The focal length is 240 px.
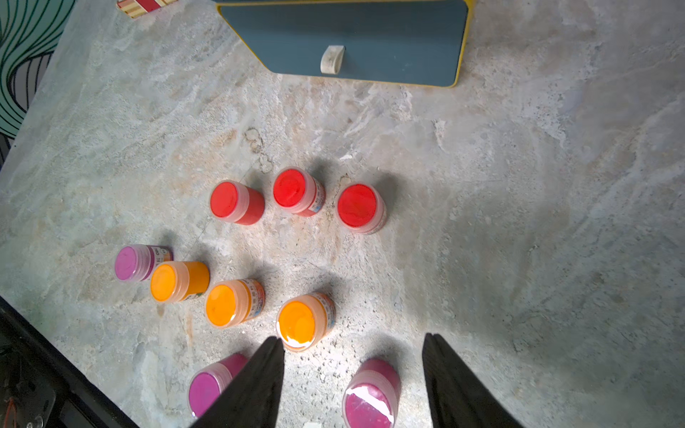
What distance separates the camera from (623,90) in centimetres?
16.0

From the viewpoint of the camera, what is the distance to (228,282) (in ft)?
0.62

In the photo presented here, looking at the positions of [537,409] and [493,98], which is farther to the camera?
[493,98]

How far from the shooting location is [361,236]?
0.636 ft

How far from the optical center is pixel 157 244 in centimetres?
26.1

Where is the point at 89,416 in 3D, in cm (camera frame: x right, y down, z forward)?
(-26.5, 19.5, 24.5)

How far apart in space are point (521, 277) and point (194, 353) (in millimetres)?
277

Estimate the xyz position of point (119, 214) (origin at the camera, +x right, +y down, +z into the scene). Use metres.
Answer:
(-0.273, 0.004, 0.287)

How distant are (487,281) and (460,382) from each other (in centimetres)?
11.3

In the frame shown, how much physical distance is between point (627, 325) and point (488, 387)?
0.280ft

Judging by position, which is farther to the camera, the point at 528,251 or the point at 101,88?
the point at 101,88

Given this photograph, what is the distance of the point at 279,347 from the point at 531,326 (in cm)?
15.4

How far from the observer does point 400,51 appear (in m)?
0.17

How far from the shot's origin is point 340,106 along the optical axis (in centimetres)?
22.2

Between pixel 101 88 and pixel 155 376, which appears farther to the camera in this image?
pixel 101 88

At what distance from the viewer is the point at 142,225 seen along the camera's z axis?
0.27 meters

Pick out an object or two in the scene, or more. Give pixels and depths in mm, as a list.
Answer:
- orange can (298,326): 161 mm

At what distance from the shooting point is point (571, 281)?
0.15 m
